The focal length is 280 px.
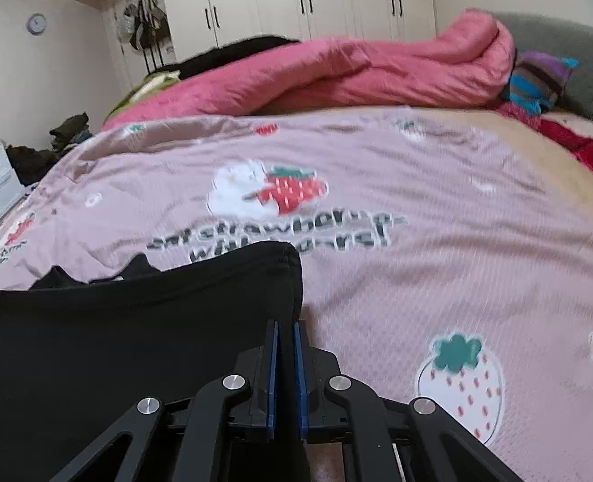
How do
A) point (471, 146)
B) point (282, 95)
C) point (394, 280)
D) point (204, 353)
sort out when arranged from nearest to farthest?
point (204, 353) → point (394, 280) → point (471, 146) → point (282, 95)

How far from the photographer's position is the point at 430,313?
164mm

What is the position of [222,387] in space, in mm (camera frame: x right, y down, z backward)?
(-20, 40, -65)

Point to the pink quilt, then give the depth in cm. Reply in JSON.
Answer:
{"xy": [333, 70], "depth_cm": 67.7}

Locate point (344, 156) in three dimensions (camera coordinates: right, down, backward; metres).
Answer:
(0.069, -0.121, -0.375)

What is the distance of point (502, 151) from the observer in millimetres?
364

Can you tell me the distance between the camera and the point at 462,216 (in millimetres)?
235

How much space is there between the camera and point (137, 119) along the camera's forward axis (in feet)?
2.051

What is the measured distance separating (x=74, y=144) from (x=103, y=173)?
1.786 meters

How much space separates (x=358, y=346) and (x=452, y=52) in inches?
46.83

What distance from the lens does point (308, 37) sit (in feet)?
6.251

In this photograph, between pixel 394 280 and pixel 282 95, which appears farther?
pixel 282 95

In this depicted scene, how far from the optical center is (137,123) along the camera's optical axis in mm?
496

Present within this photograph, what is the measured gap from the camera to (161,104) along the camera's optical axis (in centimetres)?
64.8

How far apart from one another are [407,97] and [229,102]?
50.7cm

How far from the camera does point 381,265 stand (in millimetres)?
201

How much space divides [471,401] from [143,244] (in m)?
0.321

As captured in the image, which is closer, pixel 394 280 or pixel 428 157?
pixel 394 280
